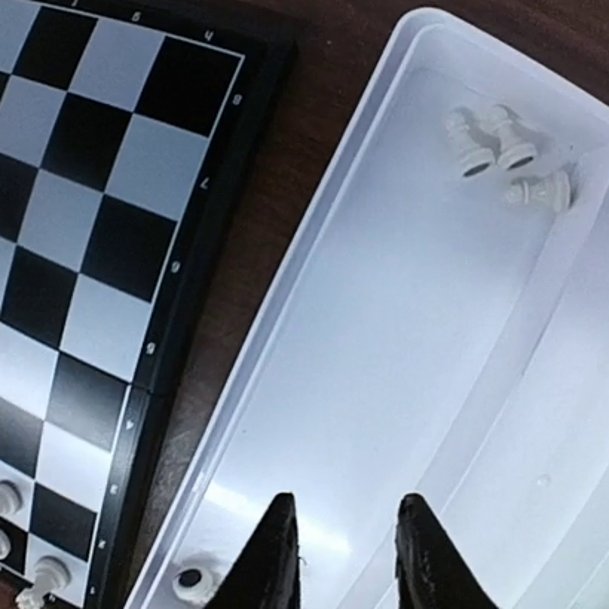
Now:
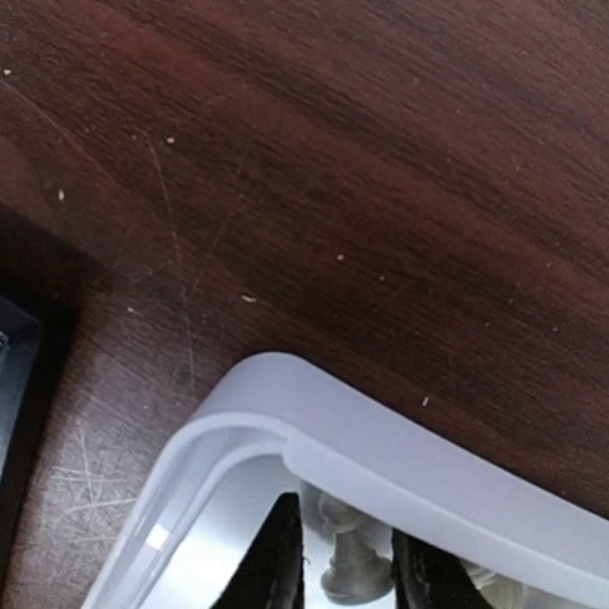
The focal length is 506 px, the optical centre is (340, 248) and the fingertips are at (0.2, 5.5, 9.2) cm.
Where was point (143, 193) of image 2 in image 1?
out of view
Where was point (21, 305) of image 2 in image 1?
[276, 30]
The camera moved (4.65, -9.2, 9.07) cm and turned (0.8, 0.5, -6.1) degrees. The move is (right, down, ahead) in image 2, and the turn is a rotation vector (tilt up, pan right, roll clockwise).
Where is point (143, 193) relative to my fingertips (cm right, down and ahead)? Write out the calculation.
Match in image 1: out of view, so can't triangulate
Depth ≈ 9.8 cm
Right of the camera ≈ -4.1 cm
Down from the camera ≈ -1.1 cm
From the fingertips = (right, down, depth) − fingertips = (-4.1, -1.1, 9.8) − (0.2, 5.5, 9.2) = (-4.3, -6.6, 0.6) cm
Between the fingers? no
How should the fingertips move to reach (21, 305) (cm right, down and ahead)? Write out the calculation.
Match in image 1: (276, 30)
Lens distortion: too large to triangulate
Depth ≈ 8.6 cm
Right of the camera ≈ -6.3 cm
Down from the camera ≈ 1.1 cm
From the fingertips = (right, down, depth) − fingertips = (-6.3, 1.1, 8.6) − (0.2, 5.5, 9.2) = (-6.5, -4.4, -0.6) cm
Between the fingers? no
